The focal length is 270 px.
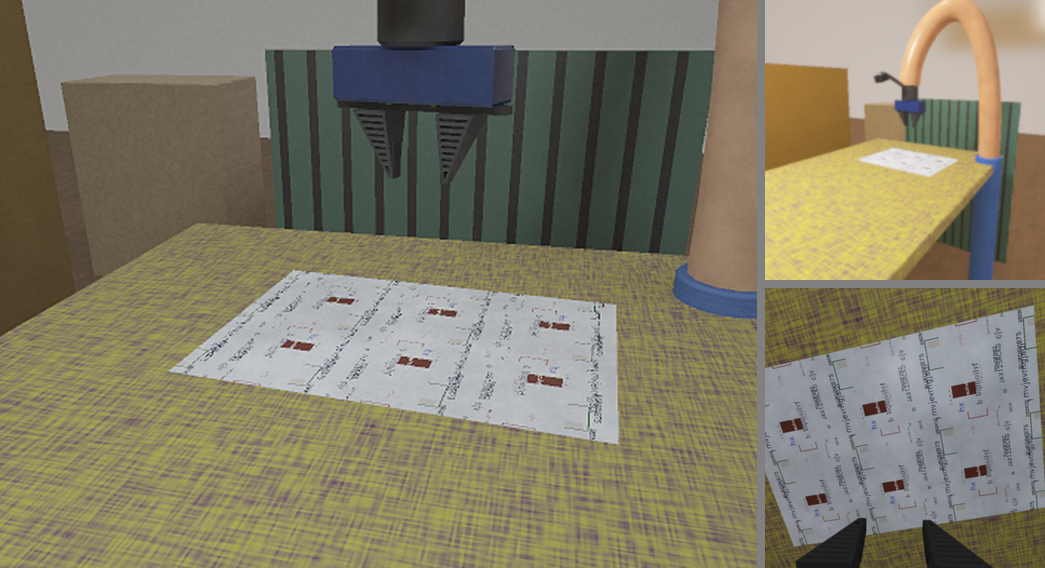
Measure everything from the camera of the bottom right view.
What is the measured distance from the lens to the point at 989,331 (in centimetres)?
25.6

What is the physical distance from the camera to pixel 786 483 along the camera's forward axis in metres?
0.301

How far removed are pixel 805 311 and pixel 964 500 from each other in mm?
254

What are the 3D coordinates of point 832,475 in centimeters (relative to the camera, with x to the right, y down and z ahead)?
(-8.0, 5.3, 29.8)

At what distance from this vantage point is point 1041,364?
0.266 meters

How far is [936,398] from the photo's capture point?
0.898ft

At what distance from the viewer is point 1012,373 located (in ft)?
0.878

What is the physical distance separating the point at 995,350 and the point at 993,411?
0.192 feet

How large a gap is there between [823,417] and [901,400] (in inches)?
3.27

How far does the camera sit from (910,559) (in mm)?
333

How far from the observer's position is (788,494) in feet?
0.999

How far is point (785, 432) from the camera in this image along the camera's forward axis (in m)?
0.283

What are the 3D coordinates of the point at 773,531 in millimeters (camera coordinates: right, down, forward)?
(-158, 125, 320)

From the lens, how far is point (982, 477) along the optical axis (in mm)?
300

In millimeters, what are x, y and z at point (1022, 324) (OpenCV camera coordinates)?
(106, -94, 255)

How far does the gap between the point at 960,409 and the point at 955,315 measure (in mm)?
88
